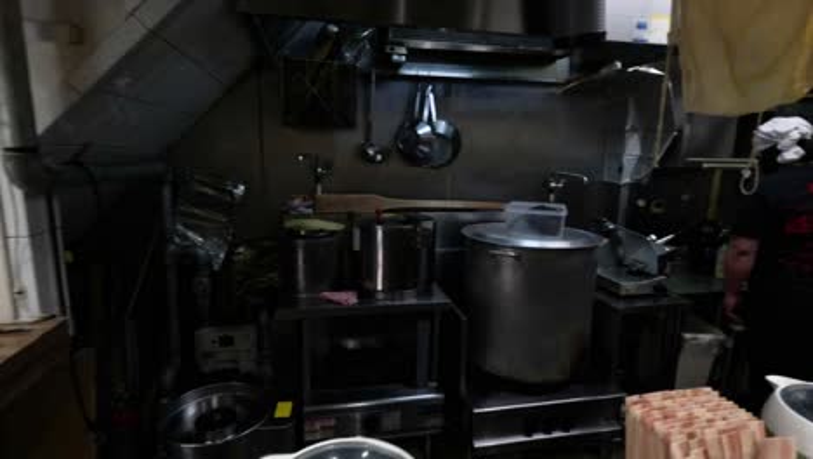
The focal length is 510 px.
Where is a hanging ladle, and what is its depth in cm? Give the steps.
Location: (369, 129)
Edges: (370, 68), (374, 162)
Apparent span = √((374 − 370)² + (162 − 68)²) = 94 px
Actual span ≈ 41.2 cm
Depth = focal length × actual span ÷ apparent span = 510 × 41.2 ÷ 94 = 223.5 cm
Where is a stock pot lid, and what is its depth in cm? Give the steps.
Location: (530, 240)
Edges: (462, 232), (601, 242)
Apparent span = √((601 − 462)² + (242 − 232)²) = 139 px
Actual span ≈ 48.3 cm
Depth = focal length × actual span ÷ apparent span = 510 × 48.3 ÷ 139 = 177.2 cm
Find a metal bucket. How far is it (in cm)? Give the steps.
Location: (528, 301)
Edges: (523, 239), (535, 383)
Apparent span = √((535 − 523)² + (383 − 239)²) = 144 px
Actual span ≈ 48.9 cm
Depth = focal length × actual span ÷ apparent span = 510 × 48.9 ÷ 144 = 173.2 cm
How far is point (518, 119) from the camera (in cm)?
240.8
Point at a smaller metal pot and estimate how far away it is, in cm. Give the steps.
Location: (395, 252)
Edges: (360, 268), (433, 237)
Apparent span = √((433 − 360)² + (268 − 237)²) = 79 px
Actual span ≈ 27.2 cm
Depth = focal length × actual span ÷ apparent span = 510 × 27.2 ÷ 79 = 175.6 cm
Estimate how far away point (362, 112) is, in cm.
224.0
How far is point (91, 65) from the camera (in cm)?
111.0
